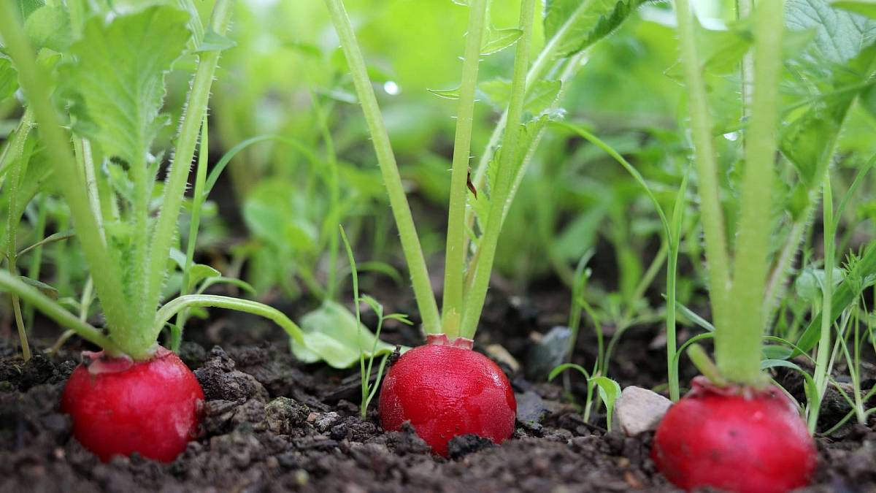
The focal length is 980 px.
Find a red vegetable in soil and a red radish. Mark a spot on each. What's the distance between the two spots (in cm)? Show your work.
Red vegetable in soil: at (735, 441), depth ~ 17.2 cm
Red radish: at (133, 406), depth ~ 18.3 cm
Gap across the image ~ 10.9 cm
Depth gap = 18.3 - 17.2 = 1.1 cm
Straight-line distance = sqrt(gap across the image**2 + depth gap**2) = sqrt(10.9**2 + 1.1**2) = 11.0 cm
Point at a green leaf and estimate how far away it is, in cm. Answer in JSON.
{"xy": [124, 77], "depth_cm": 18.5}
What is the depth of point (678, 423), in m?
0.178
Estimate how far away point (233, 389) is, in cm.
20.9
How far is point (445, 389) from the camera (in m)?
0.202
